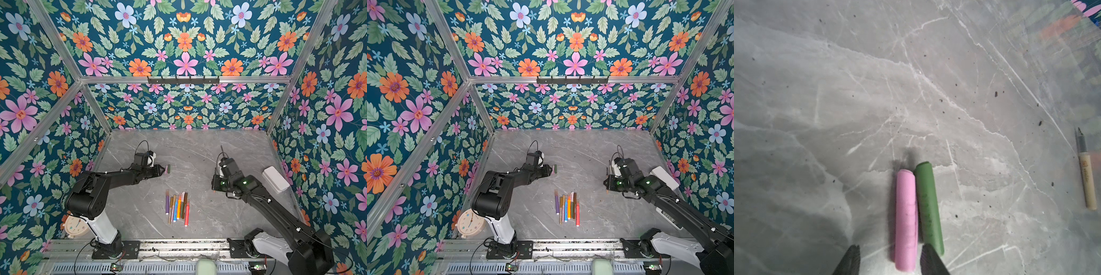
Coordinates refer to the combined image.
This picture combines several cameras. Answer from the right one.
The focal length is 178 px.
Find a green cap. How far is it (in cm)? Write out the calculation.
Position in the image: (929, 207)
Edge pixels: (918, 211), (938, 208)
Size in pixels = sqrt((938 - 918)^2 + (211 - 208)^2) = 20 px
Real size: about 1.4 cm
Depth = focal length * real size / size in pixels = 178 * 1.4 / 20 = 12.5 cm
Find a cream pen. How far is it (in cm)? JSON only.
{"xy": [1088, 182], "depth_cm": 27.7}
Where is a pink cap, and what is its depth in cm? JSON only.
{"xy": [906, 221], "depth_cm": 11.3}
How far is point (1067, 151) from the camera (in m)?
0.274
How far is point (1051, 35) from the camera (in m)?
0.305
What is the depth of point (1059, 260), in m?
0.222
